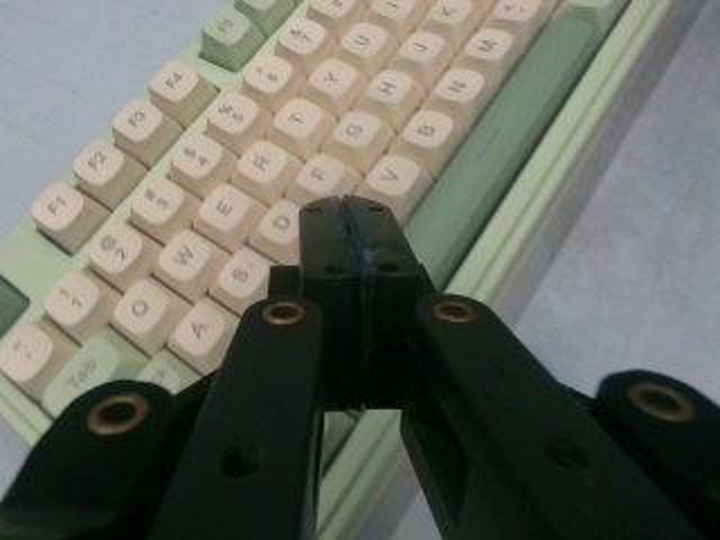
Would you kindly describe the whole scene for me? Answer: A black two-fingered gripper reaches in from the bottom of the view, over a keyboard with cream and green keys in a pale green case. The keyboard lies at an angle on a pale bluish-grey surface.
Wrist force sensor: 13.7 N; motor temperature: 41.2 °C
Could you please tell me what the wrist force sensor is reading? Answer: The wrist force sensor is reading 13.7 N.
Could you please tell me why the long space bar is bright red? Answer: The space bar is actually green, not red.
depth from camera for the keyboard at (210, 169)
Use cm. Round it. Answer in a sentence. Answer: That's 16 cm.
